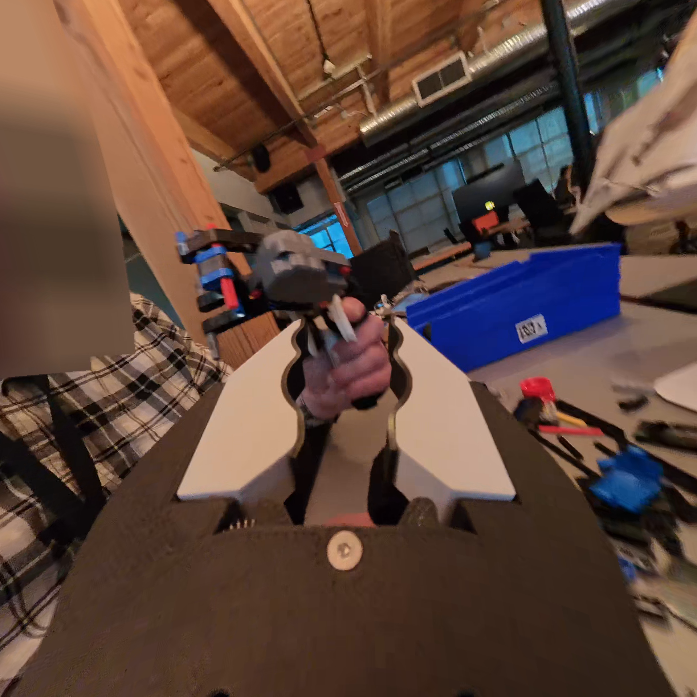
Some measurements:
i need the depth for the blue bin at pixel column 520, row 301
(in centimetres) 42.4 cm
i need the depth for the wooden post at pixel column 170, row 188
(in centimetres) 67.6 cm
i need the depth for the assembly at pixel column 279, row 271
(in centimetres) 14.0 cm
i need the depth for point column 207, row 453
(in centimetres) 7.0 cm
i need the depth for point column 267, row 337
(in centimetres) 82.3 cm
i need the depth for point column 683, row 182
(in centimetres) 20.4 cm
